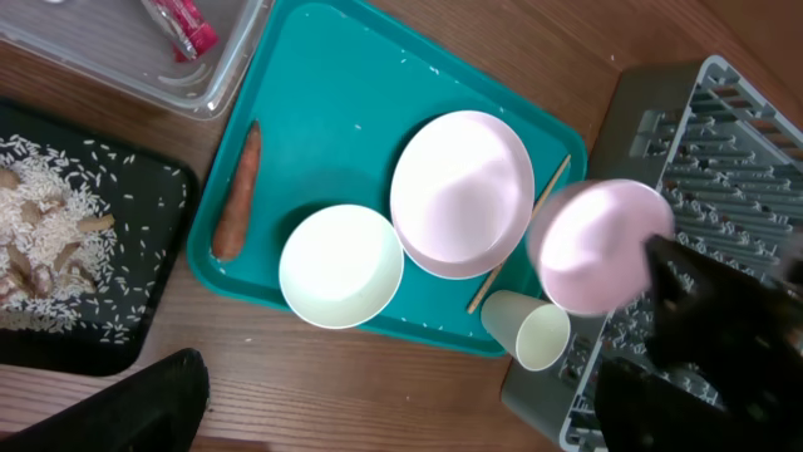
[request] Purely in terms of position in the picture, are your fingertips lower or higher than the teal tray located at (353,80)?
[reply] In the picture, the fingertips appear lower than the teal tray located at (353,80).
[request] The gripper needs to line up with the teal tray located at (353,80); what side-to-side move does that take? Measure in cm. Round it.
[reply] 5 cm left, roughly.
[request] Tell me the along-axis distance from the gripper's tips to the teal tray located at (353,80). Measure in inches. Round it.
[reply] 14 in along the approach axis.
